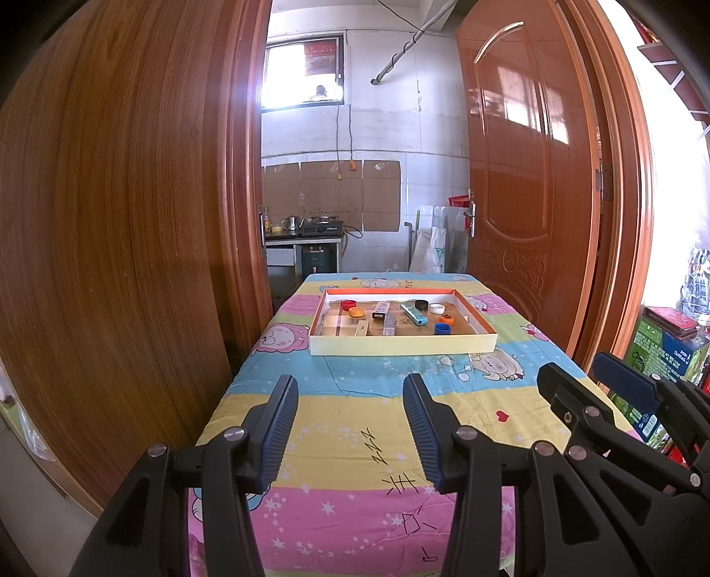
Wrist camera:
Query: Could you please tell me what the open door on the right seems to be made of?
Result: It seems to be made of polished wood.
Query: how far between pixel 372,249 and the tray at 402,344
Result: 210.0 cm
Query: distance the worktop at 355,400 and pixel 354,172
Result: 232.0 cm
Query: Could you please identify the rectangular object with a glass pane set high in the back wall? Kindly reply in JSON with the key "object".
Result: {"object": "window"}
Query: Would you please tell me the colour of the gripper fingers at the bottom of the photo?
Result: The gripper fingers are black.
Query: Relative to the camera, is the tray at 402,344 farther off than pixel 452,101?
Result: no
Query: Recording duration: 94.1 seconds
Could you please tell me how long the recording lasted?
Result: 94.1 seconds
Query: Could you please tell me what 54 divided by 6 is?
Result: It is 9.
Query: From the camera's point of view, how much farther is pixel 216,208 than the worktop at 355,400?
Result: 5.1 cm
